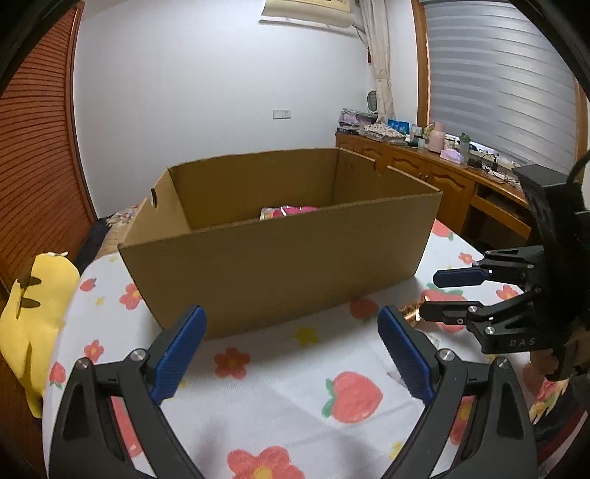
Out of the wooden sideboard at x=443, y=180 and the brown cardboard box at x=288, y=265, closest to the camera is the brown cardboard box.
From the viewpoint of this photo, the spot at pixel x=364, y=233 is 188 mm away.
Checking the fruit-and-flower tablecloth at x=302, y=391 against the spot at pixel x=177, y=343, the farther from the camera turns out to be the fruit-and-flower tablecloth at x=302, y=391.
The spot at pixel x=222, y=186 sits 347 mm from the camera.
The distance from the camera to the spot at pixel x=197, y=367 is 173 mm.
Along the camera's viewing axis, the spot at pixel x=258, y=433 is 126 mm out.
